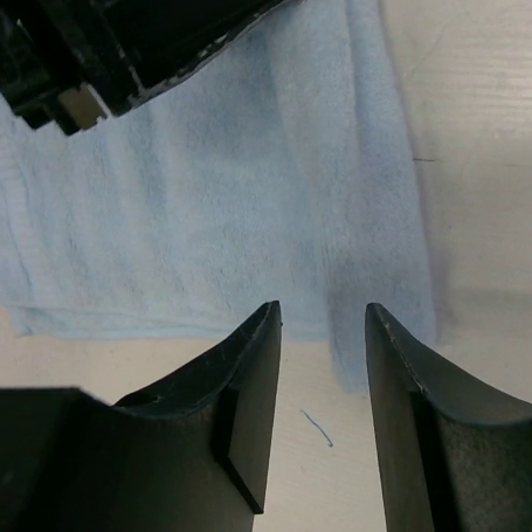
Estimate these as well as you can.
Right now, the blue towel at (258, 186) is 3.5 in from the gripper tips.
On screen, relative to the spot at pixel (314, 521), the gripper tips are higher.
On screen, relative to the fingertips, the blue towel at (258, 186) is higher.
